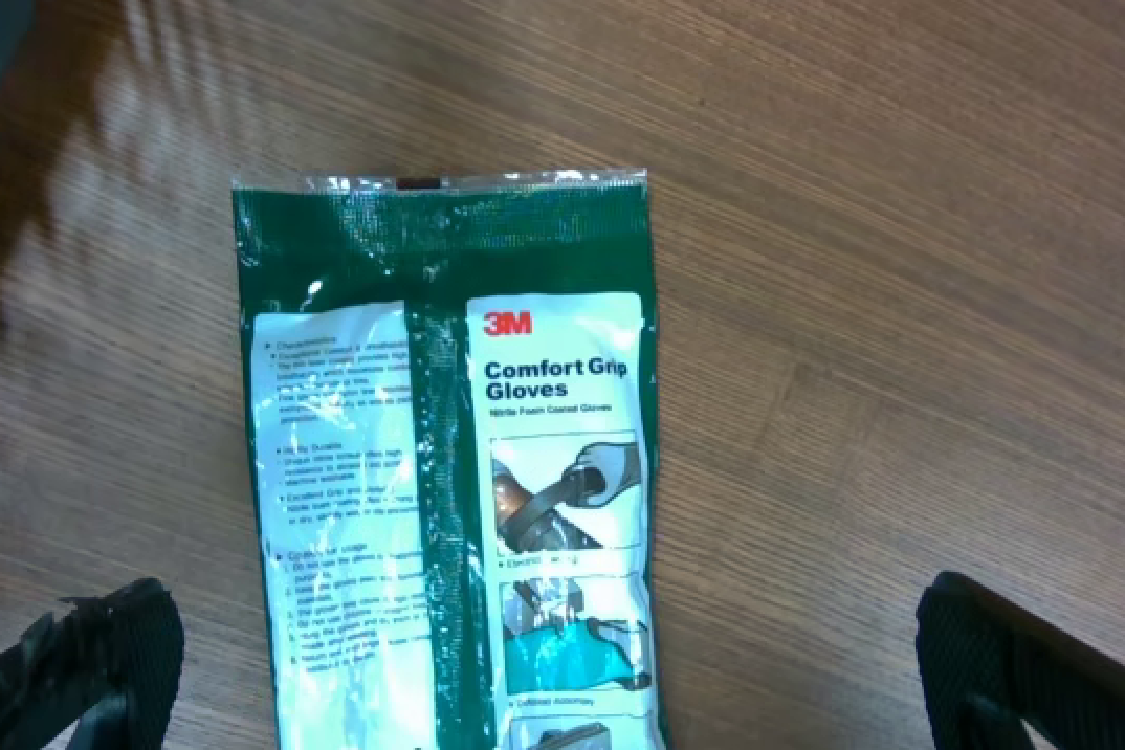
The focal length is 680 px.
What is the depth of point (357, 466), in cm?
22.3
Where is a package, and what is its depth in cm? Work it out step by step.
Pixel: (449, 294)
Edge pixels: (252, 468), (656, 459)
Span in pixels = sqrt((656 - 252)**2 + (468 - 459)**2) = 404 px
True span ~ 13.5 cm
Depth = focal length * true span / span in pixels = 680 * 13.5 / 404 = 22.7 cm
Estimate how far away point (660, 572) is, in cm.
24.9
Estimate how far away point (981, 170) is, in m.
0.276
